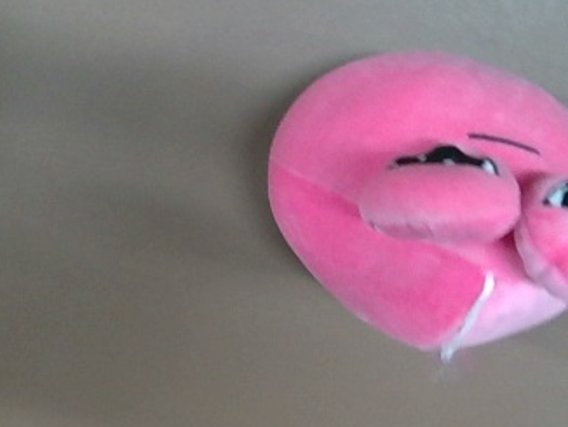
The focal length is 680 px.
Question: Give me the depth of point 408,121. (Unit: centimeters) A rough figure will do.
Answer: It's about 32 centimeters away.

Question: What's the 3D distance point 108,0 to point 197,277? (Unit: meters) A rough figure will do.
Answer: Estimated: 0.19 meters.

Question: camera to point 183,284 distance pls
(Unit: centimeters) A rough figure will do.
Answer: That's 48 centimeters.

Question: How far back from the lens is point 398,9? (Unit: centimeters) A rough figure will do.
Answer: About 42 centimeters from the camera.

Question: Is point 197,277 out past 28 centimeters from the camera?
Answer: yes

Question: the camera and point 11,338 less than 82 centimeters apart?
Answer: yes

